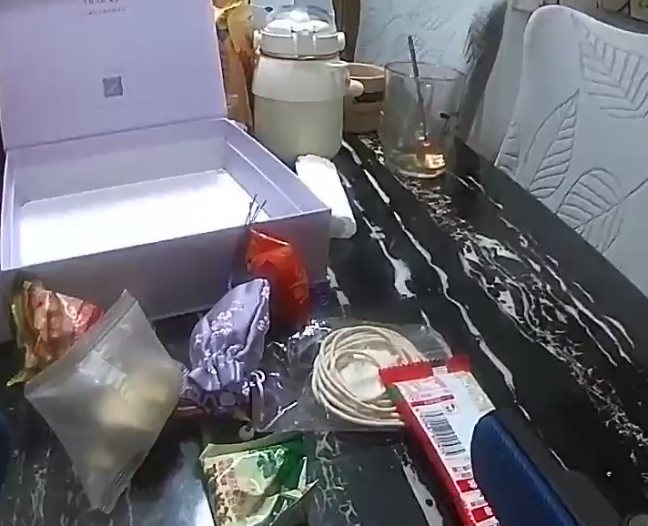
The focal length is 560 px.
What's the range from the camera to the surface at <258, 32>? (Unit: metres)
0.532 m
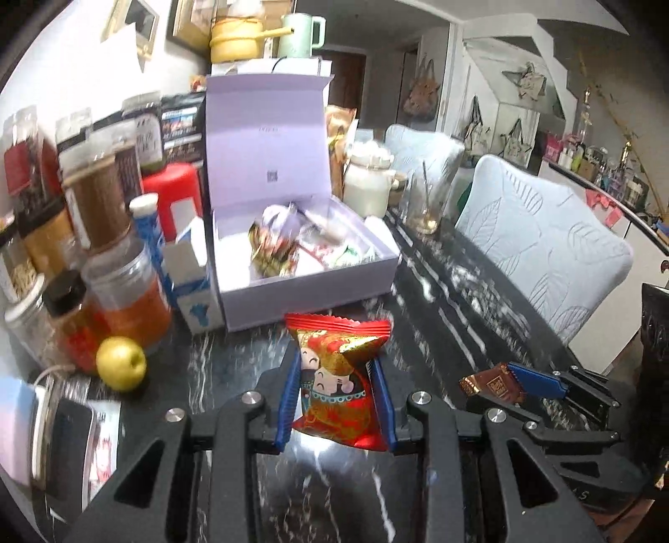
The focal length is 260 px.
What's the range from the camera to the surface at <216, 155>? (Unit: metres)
0.361 m
